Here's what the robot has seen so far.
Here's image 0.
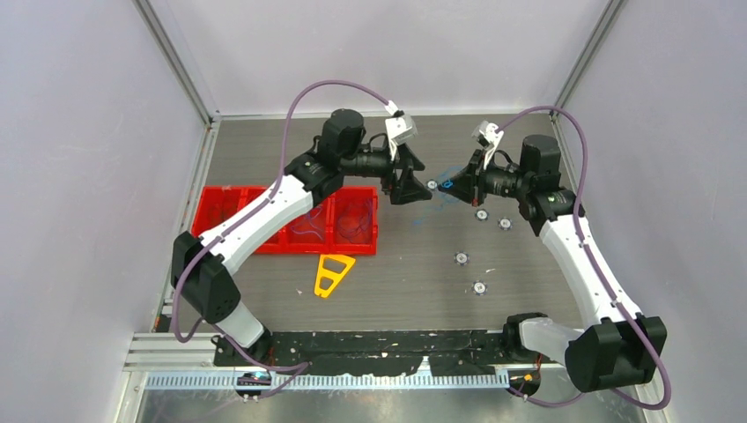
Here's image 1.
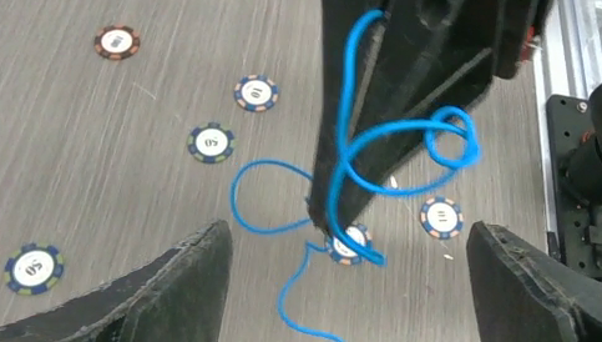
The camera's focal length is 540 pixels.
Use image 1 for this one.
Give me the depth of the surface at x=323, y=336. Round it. 43 cm
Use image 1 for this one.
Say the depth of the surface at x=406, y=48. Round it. 14 cm
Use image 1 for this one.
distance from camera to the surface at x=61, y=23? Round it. 54 cm
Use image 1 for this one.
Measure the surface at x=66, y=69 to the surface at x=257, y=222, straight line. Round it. 23 cm
